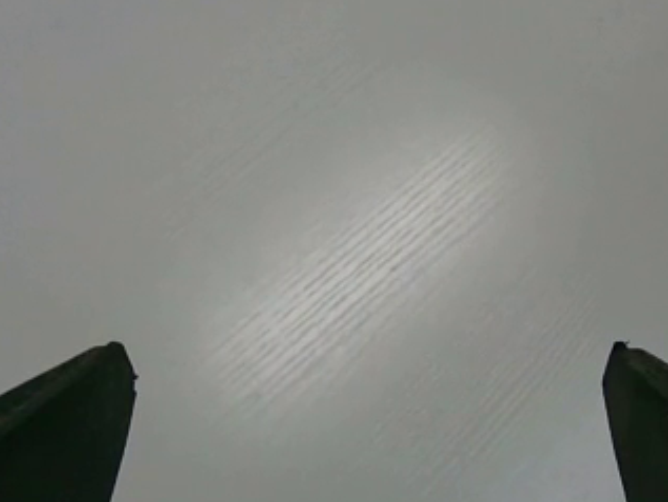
Q: What distance separates the spot at pixel (291,41) from the camera (mm)?
A: From where the picture was taken, the spot at pixel (291,41) is about 467 mm away.
Q: What's the depth of the spot at pixel (513,169) in this frame (mm)?
A: The z-distance from the camera to the spot at pixel (513,169) is 473 mm.
Q: What depth would a depth sensor at the camera report for the spot at pixel (498,264) (mm)?
A: The distance from the camera to the spot at pixel (498,264) is 457 mm.
